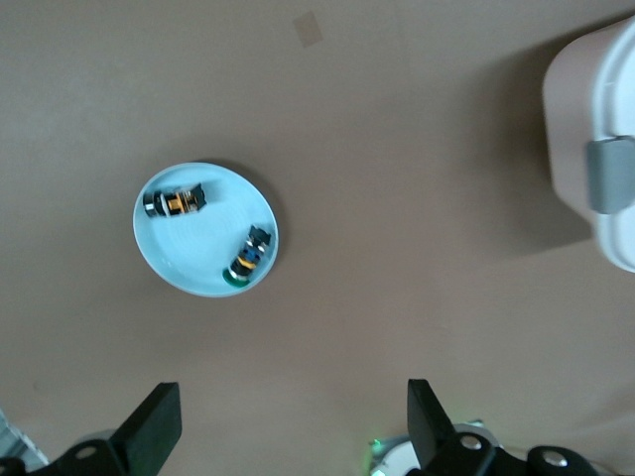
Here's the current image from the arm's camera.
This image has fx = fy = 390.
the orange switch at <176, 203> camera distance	18 in.
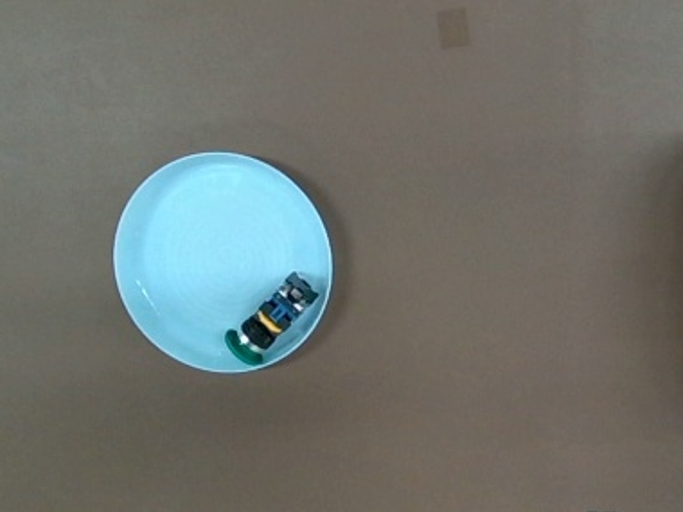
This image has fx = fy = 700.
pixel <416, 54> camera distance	22 in.
